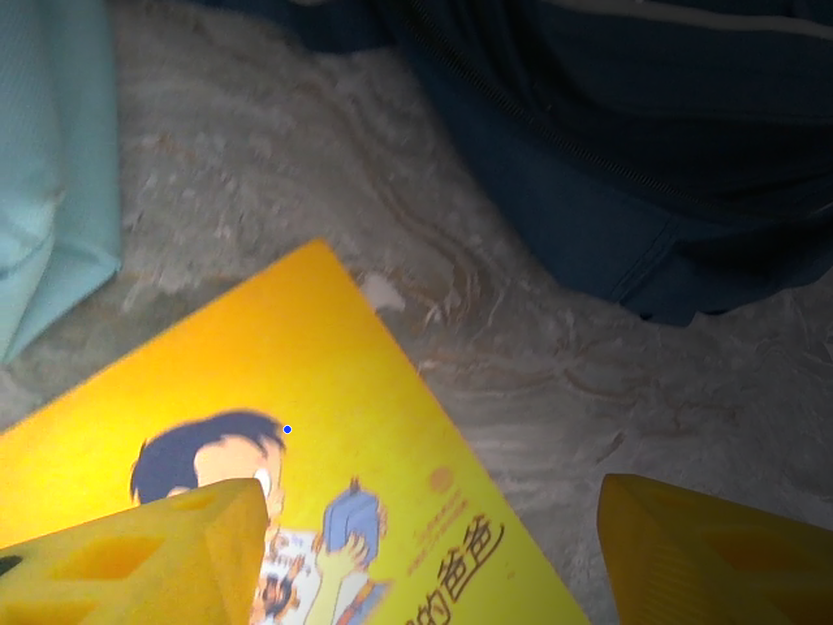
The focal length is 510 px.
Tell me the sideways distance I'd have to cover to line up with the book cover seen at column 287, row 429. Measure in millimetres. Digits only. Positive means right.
-50
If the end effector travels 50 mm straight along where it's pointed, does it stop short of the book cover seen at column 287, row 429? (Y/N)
Y.
